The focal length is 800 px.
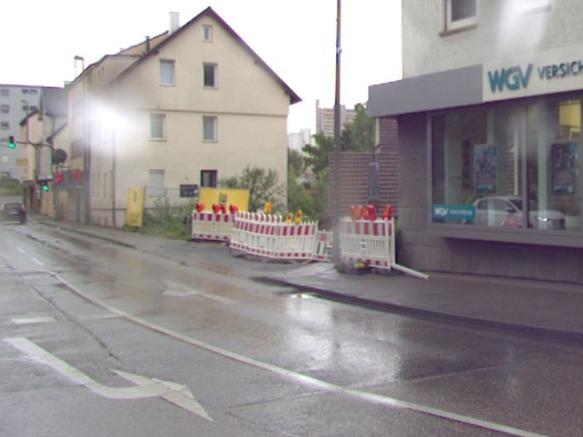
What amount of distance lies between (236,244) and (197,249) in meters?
4.19

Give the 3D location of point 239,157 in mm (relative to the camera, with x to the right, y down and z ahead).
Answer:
(-2769, -3378, 45981)

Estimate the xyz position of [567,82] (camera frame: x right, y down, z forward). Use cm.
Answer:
(415, -199, 1159)

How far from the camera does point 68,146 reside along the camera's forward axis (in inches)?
2435

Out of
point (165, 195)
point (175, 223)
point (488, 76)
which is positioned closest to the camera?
point (488, 76)

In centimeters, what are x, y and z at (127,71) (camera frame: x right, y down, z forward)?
(-832, -745, 4338)

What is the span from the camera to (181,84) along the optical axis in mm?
44642

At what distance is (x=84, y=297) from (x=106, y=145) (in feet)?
110

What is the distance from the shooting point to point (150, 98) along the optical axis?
144 feet

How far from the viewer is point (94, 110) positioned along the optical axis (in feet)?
163

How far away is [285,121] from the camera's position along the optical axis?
4690 cm

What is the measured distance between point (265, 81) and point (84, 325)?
36.5 meters

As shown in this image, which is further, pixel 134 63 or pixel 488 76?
pixel 134 63

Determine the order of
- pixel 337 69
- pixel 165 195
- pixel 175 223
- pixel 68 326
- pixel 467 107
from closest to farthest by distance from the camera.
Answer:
1. pixel 68 326
2. pixel 467 107
3. pixel 337 69
4. pixel 175 223
5. pixel 165 195

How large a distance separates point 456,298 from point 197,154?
34.0 m

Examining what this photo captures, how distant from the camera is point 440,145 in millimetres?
15233

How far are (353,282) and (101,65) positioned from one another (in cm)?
3577

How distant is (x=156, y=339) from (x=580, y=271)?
1358 inches

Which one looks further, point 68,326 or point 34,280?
point 34,280

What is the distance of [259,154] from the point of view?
1827 inches

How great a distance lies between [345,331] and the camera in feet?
57.4

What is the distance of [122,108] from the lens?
43.5 meters
